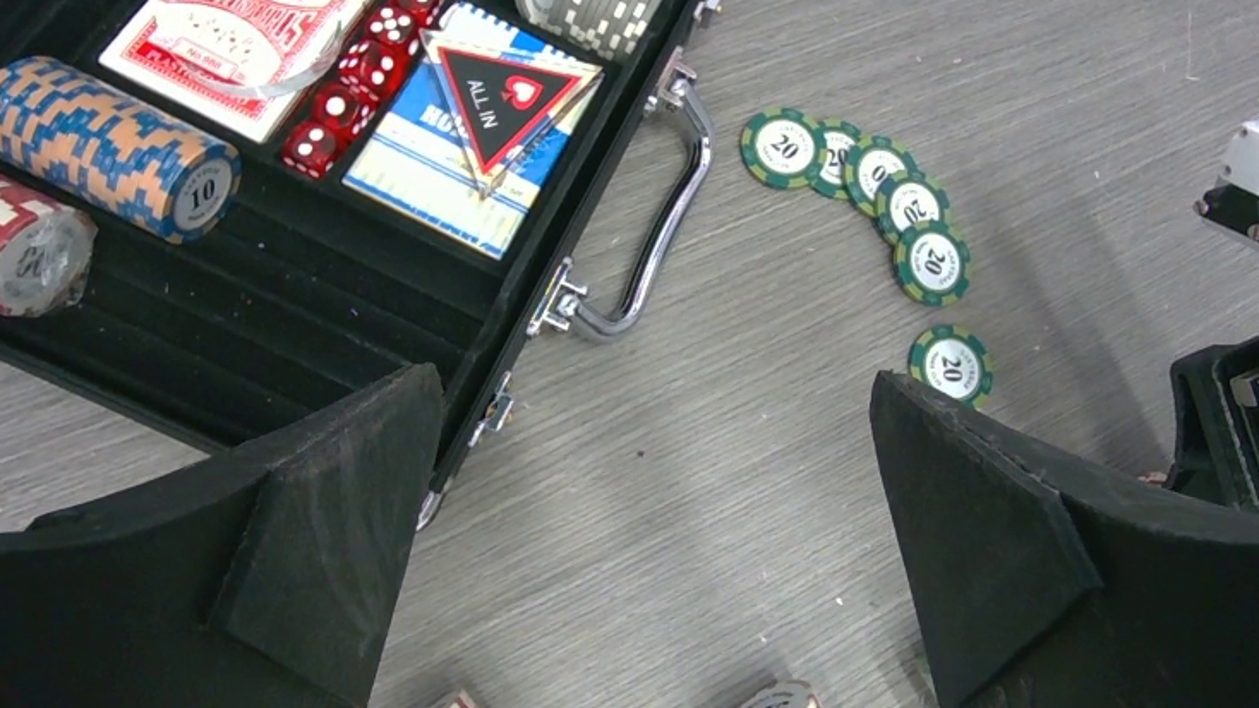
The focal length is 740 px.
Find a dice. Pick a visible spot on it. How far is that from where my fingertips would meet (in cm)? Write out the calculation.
Where the fingertips would meet: at (651, 390), depth ≈ 14.9 cm
Dice: at (371, 66), depth ≈ 28.6 cm
Ahead = object depth − fingertip depth = 28.6 − 14.9 = 13.7 cm
Right of the fingertips ≈ -11.1 cm
Down from the fingertips ≈ -10.8 cm
Distance = √(ahead² + right² + down²) = √(13.7² + (-11.1)² + (-10.8)²) = 20.7 cm
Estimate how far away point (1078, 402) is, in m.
0.338
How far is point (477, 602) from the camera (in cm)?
26.9
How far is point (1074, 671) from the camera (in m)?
0.078
